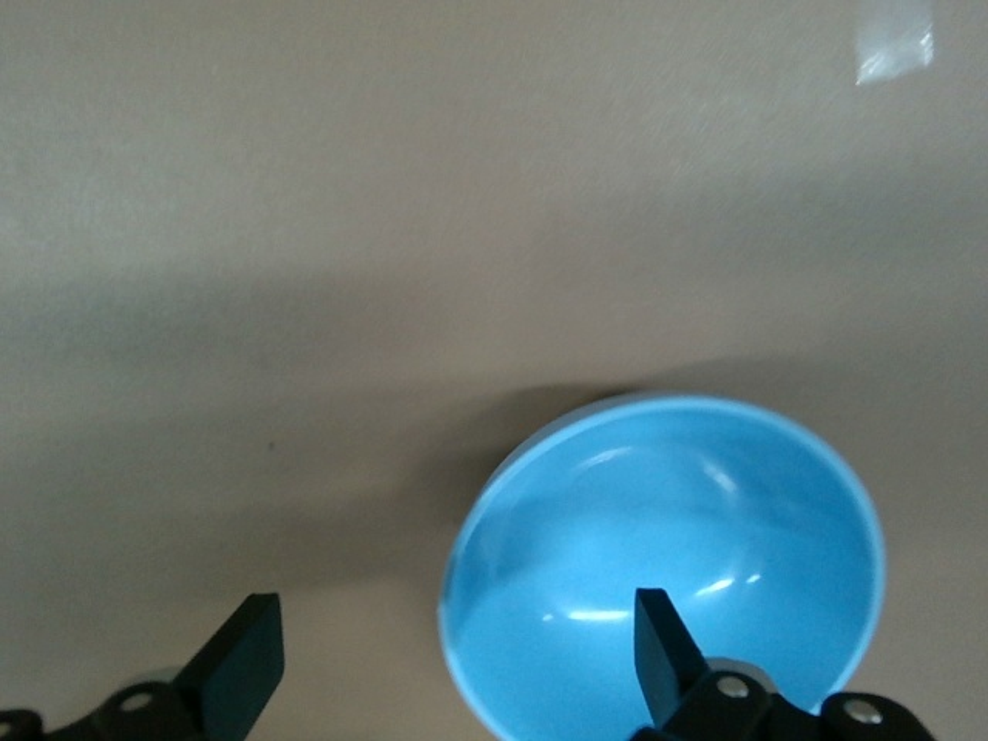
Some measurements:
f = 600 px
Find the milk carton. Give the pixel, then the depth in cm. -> No milk carton in view
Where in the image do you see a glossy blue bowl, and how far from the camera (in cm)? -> (664,573), 23 cm
